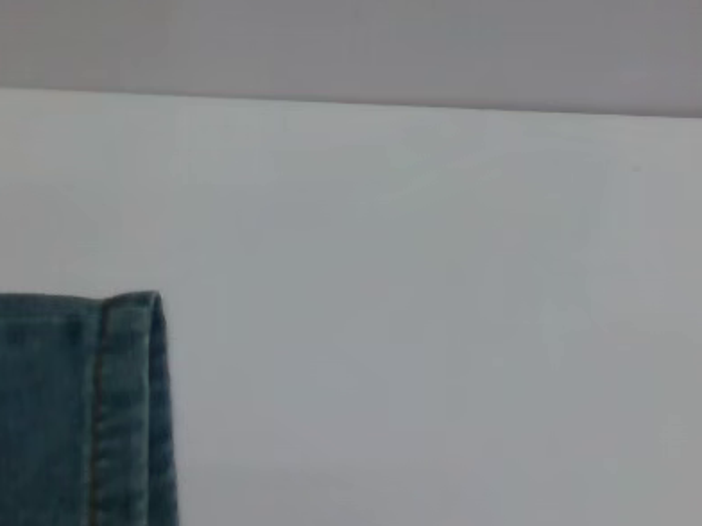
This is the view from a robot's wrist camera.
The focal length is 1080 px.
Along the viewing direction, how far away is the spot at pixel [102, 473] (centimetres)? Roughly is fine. About 33 centimetres.
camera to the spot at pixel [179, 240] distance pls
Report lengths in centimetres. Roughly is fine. About 40 centimetres.
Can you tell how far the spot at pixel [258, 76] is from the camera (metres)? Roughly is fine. About 0.45 metres.
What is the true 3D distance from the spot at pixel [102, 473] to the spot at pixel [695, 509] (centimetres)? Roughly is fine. About 18 centimetres.
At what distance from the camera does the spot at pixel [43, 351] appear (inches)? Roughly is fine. About 14 inches.
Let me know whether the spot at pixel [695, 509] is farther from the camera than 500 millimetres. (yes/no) No.
